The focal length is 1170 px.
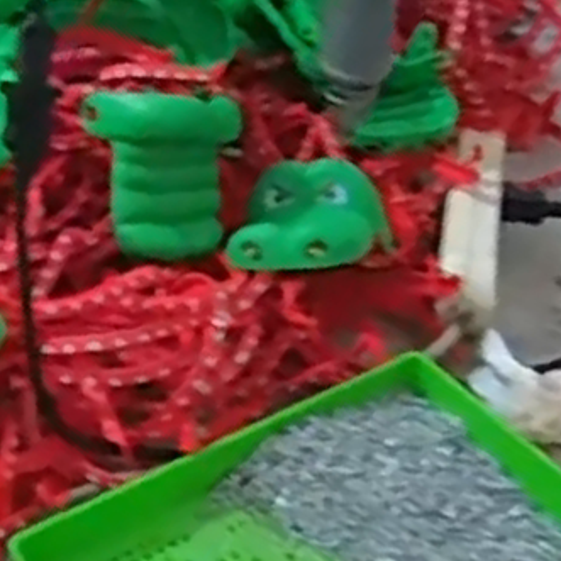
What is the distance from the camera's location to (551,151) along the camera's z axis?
0.89 m

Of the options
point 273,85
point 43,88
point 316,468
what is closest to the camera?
point 43,88

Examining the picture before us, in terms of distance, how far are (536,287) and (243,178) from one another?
20.0 cm

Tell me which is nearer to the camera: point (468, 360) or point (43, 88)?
point (43, 88)

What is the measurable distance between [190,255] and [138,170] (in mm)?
57

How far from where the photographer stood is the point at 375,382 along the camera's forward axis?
2.055ft

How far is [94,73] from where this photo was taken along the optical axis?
0.71 m

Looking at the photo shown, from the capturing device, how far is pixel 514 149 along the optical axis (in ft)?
2.88

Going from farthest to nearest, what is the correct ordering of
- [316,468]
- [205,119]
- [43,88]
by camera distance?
[205,119], [316,468], [43,88]

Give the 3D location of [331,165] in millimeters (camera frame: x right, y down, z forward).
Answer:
(30, -68, 695)

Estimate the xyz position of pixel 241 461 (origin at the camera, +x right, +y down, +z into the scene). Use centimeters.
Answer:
(-2.0, 8.8, 58.6)

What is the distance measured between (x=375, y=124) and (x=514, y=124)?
0.16 metres

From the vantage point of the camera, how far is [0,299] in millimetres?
583

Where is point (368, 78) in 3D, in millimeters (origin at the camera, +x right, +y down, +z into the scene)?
(42, -97, 562)

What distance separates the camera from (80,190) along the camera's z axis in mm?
675

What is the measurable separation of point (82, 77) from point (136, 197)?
0.11 m

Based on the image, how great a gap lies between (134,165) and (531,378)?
24.6cm

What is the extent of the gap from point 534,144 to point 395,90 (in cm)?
15.0

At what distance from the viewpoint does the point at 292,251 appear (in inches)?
25.19

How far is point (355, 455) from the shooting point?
59.2cm

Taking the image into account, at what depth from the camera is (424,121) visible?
76.1cm

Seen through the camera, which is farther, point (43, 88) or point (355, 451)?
point (355, 451)

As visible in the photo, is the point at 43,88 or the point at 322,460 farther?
the point at 322,460
